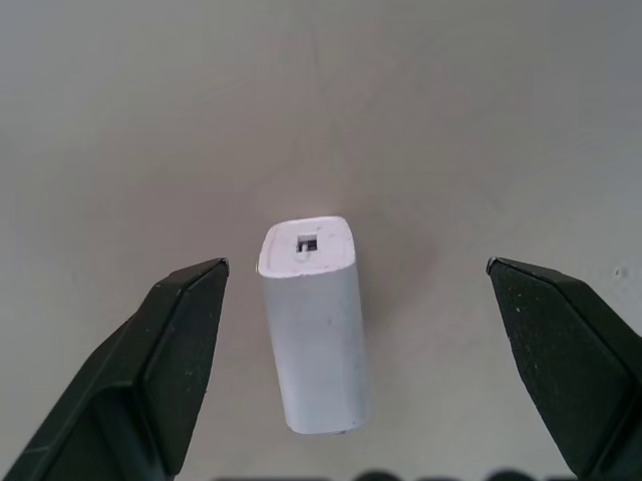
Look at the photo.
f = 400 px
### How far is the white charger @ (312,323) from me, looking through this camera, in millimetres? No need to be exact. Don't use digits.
One hundred one millimetres.

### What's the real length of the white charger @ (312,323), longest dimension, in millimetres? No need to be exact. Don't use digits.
Sixty-three millimetres.

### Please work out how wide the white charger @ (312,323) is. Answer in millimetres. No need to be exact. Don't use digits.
Twenty-five millimetres.

